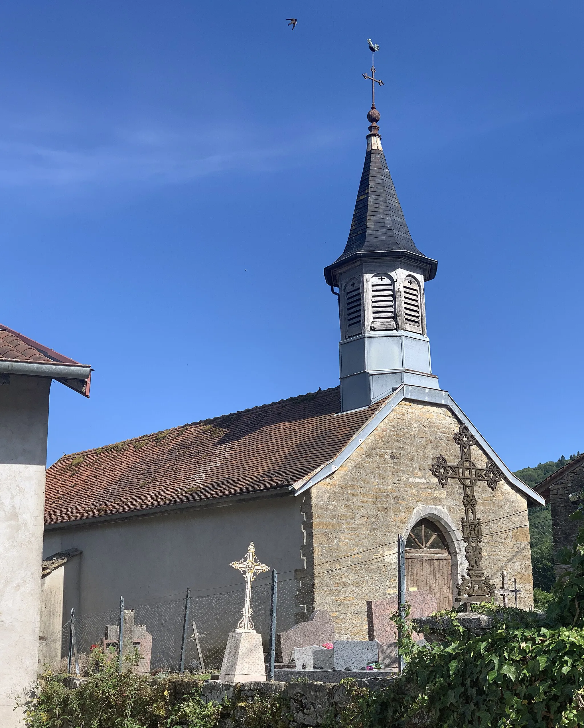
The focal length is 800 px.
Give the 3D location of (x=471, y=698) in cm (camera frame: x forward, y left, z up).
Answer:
(547, -123, -229)

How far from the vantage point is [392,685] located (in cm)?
676

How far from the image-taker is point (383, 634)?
32.6ft

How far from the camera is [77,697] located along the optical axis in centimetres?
1030

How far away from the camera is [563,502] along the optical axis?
20516 mm

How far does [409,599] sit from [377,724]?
385 cm

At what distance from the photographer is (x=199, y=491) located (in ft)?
52.5

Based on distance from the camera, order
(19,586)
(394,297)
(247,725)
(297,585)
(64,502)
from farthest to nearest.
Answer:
(64,502) → (394,297) → (297,585) → (19,586) → (247,725)

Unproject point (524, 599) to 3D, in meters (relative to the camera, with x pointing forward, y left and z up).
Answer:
(16.61, -4.83, -4.90)

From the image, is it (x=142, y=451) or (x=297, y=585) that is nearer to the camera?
(x=297, y=585)

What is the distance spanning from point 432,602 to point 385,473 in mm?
4618

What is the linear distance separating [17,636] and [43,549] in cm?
1049

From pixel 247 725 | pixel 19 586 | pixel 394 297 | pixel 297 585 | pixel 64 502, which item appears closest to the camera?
pixel 247 725

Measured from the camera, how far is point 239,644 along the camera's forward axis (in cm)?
906

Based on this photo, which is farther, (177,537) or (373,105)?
(373,105)

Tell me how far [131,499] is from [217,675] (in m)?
7.50

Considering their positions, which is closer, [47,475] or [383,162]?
[383,162]

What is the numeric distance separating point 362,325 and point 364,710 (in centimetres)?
1111

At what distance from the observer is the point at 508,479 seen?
17.3 metres

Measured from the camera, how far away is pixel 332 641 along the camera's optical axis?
11.2 m

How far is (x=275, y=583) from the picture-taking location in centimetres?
959

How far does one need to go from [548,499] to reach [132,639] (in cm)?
1312

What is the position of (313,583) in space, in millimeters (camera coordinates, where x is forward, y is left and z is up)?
(13578, -366, -3722)
